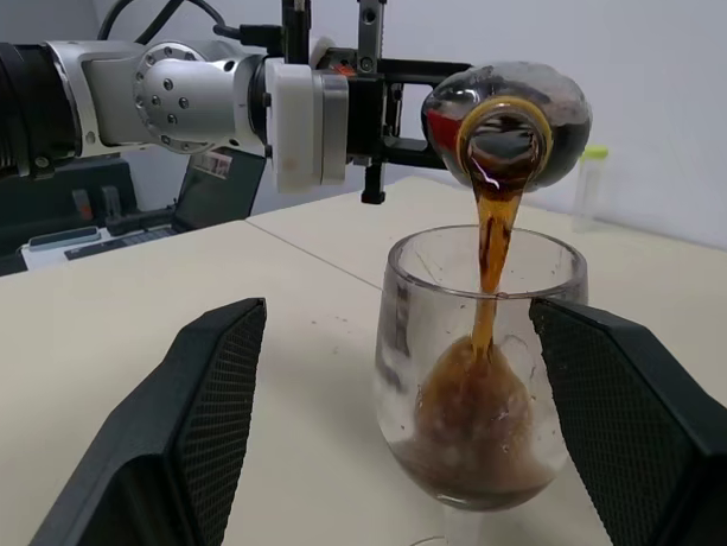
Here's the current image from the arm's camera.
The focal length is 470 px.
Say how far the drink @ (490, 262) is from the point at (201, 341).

0.101 m

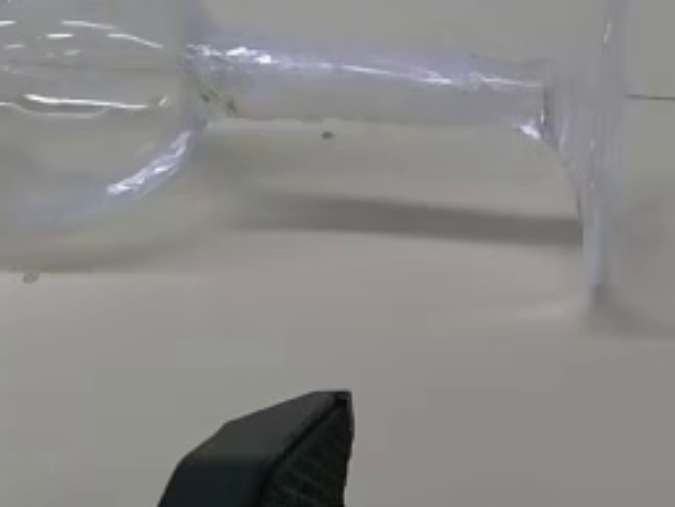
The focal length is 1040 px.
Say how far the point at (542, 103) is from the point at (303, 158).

0.057 m

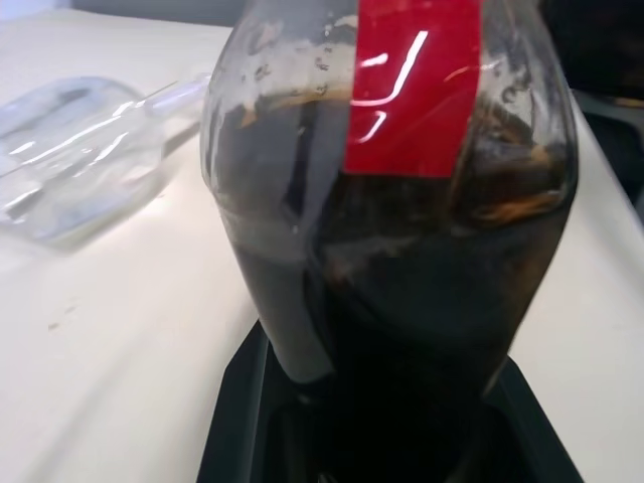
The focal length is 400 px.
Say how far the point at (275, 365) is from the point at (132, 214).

0.212 m

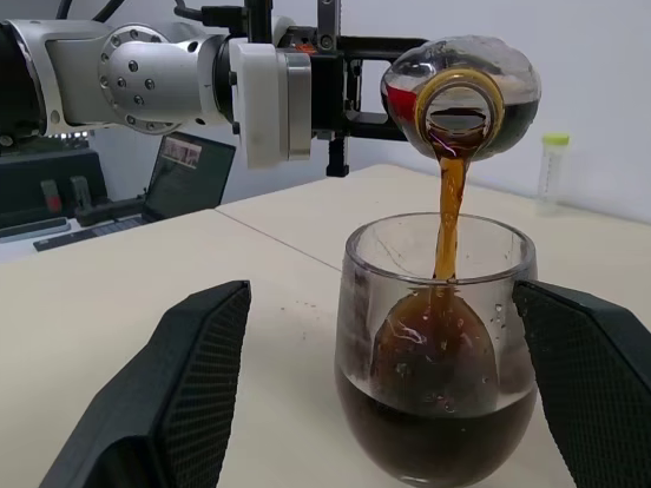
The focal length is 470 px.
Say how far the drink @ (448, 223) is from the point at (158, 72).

0.181 m

